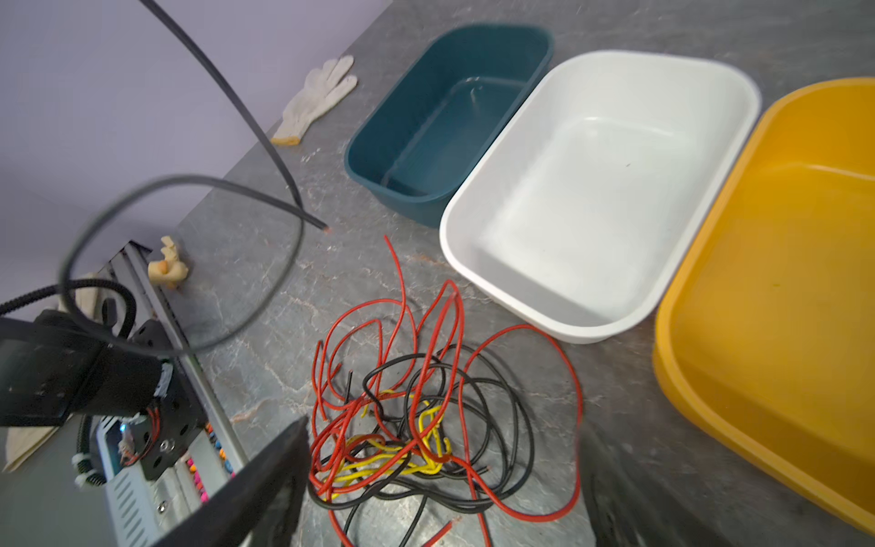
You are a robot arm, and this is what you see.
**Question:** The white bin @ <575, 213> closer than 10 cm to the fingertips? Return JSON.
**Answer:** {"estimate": false}

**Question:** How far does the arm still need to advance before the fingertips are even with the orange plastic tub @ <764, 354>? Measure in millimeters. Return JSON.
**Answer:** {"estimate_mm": 91}

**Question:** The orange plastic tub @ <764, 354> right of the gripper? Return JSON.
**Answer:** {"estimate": true}

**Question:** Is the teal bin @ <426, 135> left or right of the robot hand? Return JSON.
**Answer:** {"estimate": "left"}

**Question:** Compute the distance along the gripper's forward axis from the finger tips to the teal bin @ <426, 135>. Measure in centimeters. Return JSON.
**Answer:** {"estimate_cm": 37.7}

